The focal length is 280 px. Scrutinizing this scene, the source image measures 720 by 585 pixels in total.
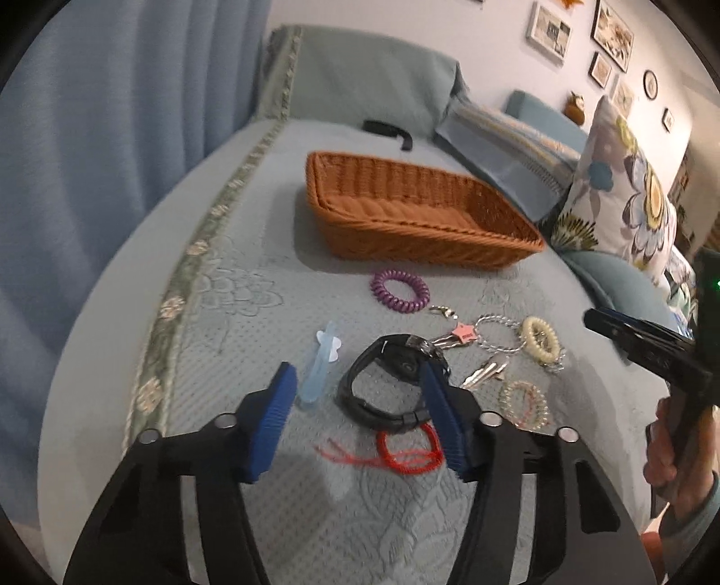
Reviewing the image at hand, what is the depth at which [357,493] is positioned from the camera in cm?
13.8

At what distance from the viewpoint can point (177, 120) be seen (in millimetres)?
395

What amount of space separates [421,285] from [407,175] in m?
0.199

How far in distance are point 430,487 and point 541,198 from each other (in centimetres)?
65.8

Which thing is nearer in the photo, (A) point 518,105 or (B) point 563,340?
(B) point 563,340

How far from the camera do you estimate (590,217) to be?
400mm

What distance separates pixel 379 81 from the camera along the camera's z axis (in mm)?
869

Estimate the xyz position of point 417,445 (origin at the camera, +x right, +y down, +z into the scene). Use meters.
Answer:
(0.039, 0.100, 0.166)

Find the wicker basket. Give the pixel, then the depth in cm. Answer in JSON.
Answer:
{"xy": [419, 243], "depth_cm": 26.1}

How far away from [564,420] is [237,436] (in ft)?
0.897

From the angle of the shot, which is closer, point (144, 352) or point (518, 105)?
point (144, 352)

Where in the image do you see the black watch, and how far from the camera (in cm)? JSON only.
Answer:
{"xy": [396, 382], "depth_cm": 19.8}

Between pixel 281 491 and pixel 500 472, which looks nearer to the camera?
pixel 500 472

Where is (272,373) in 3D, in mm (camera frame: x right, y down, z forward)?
(-61, 54, 185)

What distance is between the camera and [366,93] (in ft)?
2.933

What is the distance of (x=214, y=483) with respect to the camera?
4.8 cm

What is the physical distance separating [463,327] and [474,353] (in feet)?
0.084

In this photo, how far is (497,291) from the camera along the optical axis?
0.302 metres

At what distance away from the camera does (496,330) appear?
25.6cm
